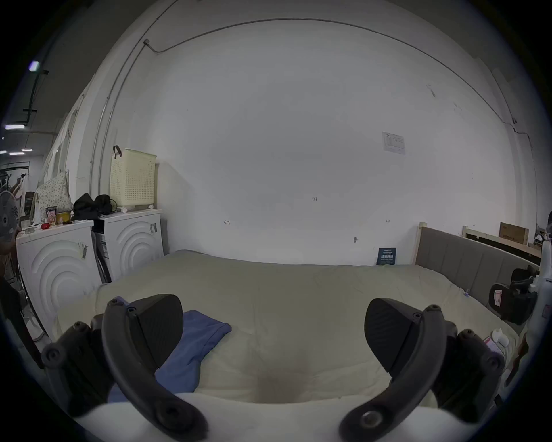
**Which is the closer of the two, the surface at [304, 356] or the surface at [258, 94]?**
The surface at [304, 356] is closer to the camera.

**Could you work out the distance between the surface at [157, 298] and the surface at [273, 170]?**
About 1.144 metres, straight-line.

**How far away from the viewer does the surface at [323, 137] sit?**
The surface at [323, 137] sits about 1.060 metres away.

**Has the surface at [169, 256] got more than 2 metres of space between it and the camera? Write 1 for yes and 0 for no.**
0

